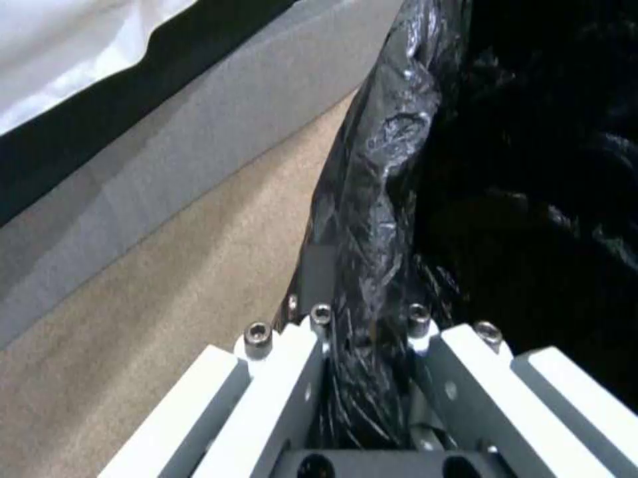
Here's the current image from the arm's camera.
What's the distance from my viewpoint to the spot at (131,376)? Give it in inches.
Approx. 16.7 inches.
Tell me the distance from the viewpoint to the spot at (55,414). Give it in inches.
Approx. 15.6 inches.
Depth of the spot at (341,66) from the viewer? Give it in inches.
Approx. 27.2 inches.
What is the distance between the camera and the spot at (309,83)? Give it in inches.
Approx. 25.1 inches.
